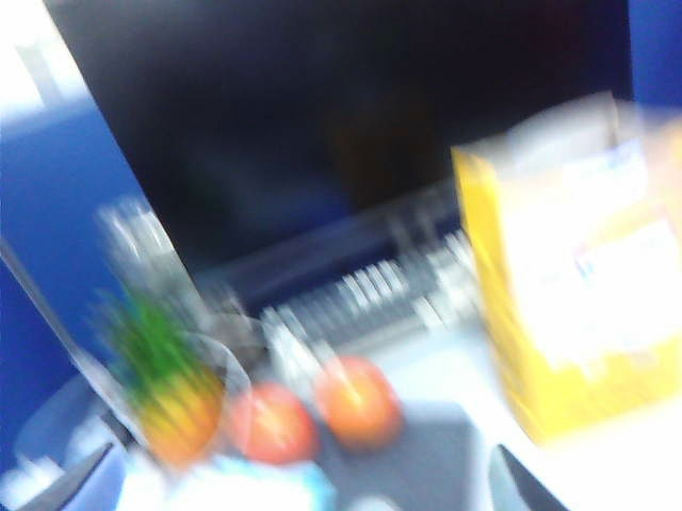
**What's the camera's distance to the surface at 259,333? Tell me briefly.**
The camera sees the surface at 259,333 at a depth of 66.8 centimeters.

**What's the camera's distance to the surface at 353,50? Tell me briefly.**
The camera sees the surface at 353,50 at a depth of 51.0 centimeters.

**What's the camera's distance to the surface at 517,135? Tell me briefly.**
The camera sees the surface at 517,135 at a depth of 60.2 centimeters.

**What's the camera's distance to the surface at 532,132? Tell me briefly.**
The camera sees the surface at 532,132 at a depth of 60.7 centimeters.

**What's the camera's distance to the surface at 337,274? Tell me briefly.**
The camera sees the surface at 337,274 at a depth of 72.1 centimeters.

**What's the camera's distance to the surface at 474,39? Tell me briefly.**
The camera sees the surface at 474,39 at a depth of 54.1 centimeters.

